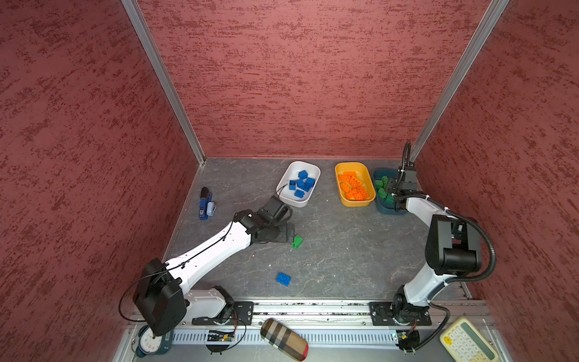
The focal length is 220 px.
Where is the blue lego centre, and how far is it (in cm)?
(309, 182), 109.7 cm
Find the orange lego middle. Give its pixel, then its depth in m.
(353, 195), 1.079 m
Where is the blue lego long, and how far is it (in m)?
(303, 173), 1.142 m
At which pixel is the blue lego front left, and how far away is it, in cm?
(283, 278), 81.2 cm
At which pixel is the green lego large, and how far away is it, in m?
(296, 240), 0.904 m
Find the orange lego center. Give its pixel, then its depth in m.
(344, 185), 1.098 m
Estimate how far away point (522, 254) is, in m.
0.651
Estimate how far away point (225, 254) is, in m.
0.503
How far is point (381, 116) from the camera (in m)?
1.060
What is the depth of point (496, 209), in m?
0.737
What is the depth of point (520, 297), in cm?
65.4
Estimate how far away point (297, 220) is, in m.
0.987
